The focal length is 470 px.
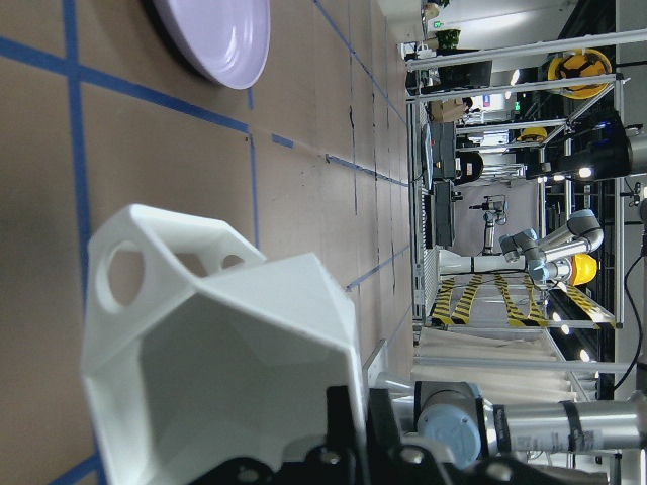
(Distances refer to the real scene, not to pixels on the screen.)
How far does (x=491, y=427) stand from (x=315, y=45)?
743 millimetres

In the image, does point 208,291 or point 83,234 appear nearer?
point 208,291

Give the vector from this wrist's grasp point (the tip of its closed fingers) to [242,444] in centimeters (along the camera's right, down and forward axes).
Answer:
(-4.5, 1.9, 1.9)

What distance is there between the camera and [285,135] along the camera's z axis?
23.78 inches

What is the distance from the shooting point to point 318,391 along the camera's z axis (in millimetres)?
193

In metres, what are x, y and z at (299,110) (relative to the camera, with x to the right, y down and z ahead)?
(-0.040, -0.185, 0.658)

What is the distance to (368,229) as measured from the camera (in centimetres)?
109.6

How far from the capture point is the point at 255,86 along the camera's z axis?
518 millimetres

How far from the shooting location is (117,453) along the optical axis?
0.142 m

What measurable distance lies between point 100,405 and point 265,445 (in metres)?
0.069

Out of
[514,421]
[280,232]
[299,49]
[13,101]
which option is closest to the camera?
[13,101]

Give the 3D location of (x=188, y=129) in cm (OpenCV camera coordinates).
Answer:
(-11.6, -9.4, 39.0)

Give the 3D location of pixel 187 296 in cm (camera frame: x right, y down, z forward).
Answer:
(-4.0, 1.6, 13.3)

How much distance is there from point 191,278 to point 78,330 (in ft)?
0.604

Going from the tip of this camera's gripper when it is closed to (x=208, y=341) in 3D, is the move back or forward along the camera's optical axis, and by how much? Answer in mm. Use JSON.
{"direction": "forward", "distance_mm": 34}

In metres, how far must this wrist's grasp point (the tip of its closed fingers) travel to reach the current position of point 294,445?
0.031

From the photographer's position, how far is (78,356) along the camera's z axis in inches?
10.82

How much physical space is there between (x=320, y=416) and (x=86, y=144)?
8.59 inches

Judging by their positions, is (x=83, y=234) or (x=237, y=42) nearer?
(x=83, y=234)

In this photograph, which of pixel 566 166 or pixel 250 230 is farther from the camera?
pixel 566 166

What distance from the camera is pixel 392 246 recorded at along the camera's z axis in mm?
1455

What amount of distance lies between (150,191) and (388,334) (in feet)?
3.556

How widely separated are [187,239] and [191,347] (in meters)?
0.042

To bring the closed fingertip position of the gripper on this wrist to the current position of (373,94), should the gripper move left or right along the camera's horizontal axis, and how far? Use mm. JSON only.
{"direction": "right", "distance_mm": 104}

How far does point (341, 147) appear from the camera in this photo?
2.861ft

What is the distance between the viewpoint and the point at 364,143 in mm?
1076

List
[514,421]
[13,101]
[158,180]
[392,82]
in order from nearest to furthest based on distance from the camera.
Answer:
[13,101] < [158,180] < [514,421] < [392,82]
